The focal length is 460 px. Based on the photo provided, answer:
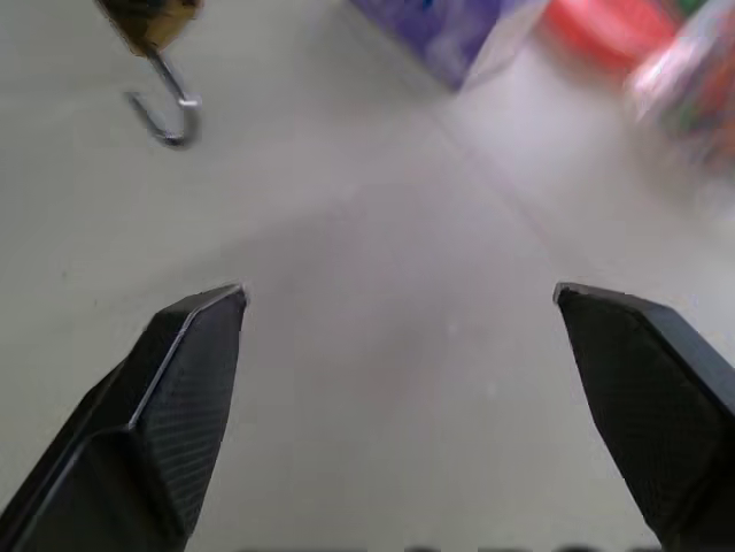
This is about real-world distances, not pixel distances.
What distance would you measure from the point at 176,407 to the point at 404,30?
358 mm

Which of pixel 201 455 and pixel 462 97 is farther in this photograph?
pixel 462 97

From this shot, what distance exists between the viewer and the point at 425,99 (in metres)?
0.349

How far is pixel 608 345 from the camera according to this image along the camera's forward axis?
0.264ft

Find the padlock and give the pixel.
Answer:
(155,22)

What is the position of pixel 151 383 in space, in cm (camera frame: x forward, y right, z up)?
(6.1, -2.8, -1.5)

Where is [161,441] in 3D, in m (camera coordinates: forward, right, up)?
(0.060, -0.027, -0.022)

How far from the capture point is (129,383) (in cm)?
6.1

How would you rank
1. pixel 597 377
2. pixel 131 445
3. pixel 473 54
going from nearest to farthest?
pixel 131 445
pixel 597 377
pixel 473 54

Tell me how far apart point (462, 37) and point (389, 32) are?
0.218ft

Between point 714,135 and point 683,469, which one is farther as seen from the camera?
point 714,135

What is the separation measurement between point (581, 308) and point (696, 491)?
0.123 feet

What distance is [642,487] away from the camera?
0.071 metres

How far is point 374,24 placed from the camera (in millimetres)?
362

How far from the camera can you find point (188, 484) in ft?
0.220

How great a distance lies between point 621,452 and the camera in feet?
0.251

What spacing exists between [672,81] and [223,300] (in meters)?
0.415

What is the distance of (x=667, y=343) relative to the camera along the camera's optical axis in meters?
0.067
